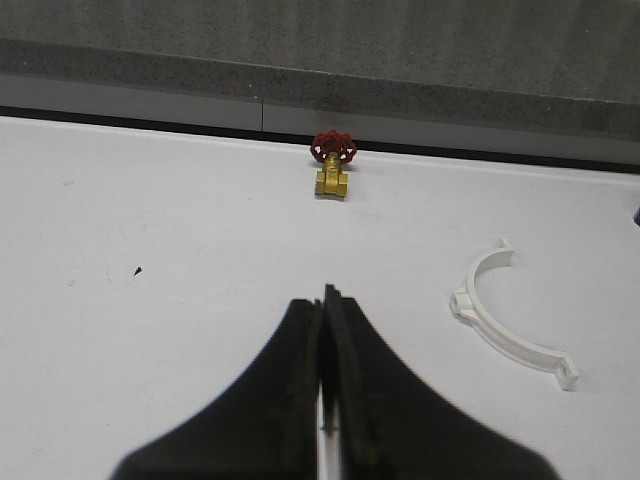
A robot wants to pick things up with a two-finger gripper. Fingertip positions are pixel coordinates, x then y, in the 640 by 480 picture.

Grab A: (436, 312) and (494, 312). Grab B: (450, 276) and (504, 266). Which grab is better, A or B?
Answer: A

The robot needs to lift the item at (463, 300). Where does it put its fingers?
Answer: [[440, 307], [486, 307]]

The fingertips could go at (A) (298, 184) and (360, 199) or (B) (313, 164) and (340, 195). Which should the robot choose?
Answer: A

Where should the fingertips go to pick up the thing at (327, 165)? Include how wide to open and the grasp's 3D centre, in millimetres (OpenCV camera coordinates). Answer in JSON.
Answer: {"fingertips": [[306, 168], [356, 173]], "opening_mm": 54, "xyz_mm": [12, -51, 538]}

